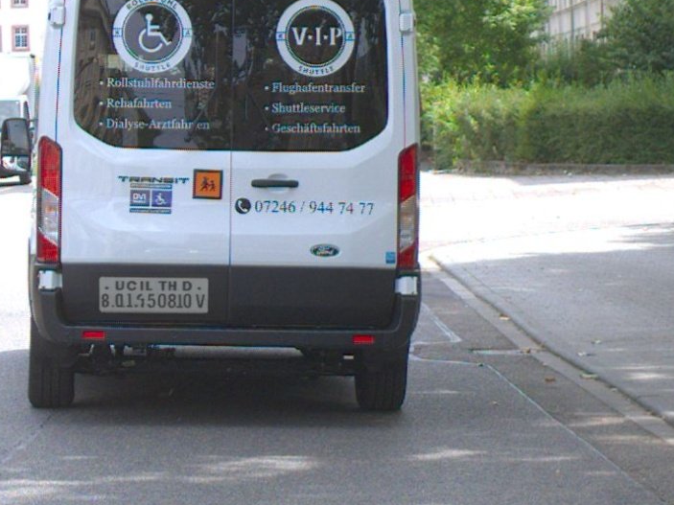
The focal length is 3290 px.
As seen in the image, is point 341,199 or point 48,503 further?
point 341,199

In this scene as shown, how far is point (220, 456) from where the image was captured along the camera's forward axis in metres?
14.9

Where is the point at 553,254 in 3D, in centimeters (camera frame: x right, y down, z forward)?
(200, 2, 3063)

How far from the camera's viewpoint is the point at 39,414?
16820 mm

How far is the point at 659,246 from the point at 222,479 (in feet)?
57.9

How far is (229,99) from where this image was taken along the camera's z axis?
15906 mm

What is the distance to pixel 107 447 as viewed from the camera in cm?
1532

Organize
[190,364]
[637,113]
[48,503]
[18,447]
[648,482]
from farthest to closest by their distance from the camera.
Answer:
[637,113]
[190,364]
[18,447]
[648,482]
[48,503]

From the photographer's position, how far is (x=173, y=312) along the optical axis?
15.9m

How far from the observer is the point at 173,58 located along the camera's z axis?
15948 millimetres

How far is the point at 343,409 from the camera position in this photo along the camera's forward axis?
1724 cm

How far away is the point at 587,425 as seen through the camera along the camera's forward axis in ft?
54.6

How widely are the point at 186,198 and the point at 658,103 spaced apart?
39006 mm

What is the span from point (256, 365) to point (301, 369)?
0.78 ft

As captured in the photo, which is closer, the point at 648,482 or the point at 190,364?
the point at 648,482

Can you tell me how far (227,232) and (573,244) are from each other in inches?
633

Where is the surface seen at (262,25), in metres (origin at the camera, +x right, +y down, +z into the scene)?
(-0.36, -1.10, 15.96)

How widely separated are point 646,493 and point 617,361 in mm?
6712

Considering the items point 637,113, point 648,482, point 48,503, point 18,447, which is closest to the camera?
point 48,503

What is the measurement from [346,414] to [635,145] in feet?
127

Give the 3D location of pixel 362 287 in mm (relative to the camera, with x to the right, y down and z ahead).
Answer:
(127, 173, 16008)

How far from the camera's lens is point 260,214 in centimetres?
1597
